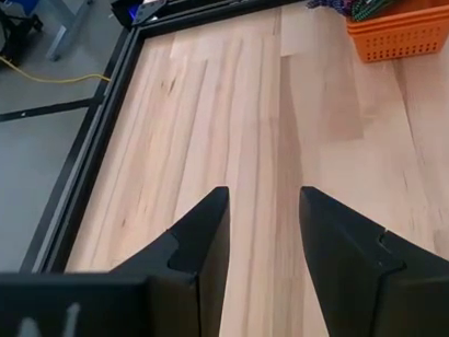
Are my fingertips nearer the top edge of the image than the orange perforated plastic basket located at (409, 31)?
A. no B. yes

A.

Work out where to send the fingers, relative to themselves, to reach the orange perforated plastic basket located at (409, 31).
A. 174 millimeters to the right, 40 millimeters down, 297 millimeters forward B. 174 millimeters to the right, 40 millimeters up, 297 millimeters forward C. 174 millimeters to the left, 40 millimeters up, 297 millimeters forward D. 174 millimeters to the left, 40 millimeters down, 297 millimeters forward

B.

